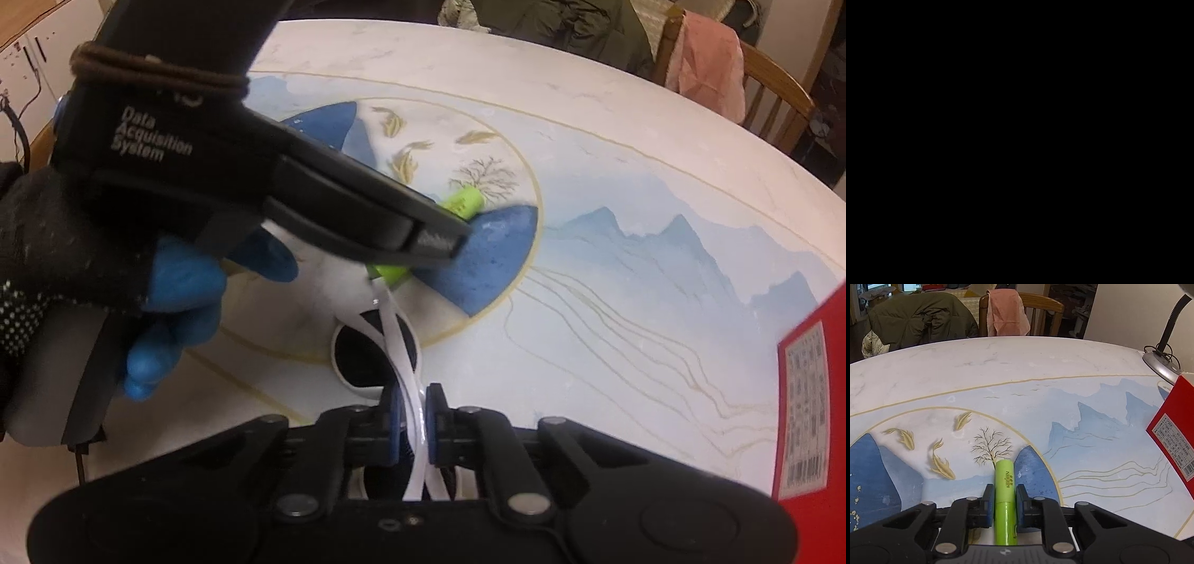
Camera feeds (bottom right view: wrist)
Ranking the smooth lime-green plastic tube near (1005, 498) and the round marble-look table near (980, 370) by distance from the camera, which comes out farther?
round marble-look table
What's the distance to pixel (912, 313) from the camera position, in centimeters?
79.6
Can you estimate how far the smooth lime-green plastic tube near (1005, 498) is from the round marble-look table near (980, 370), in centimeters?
23.1
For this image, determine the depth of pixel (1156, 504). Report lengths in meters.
0.187
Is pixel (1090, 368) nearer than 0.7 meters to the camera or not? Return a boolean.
true
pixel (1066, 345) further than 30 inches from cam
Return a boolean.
false
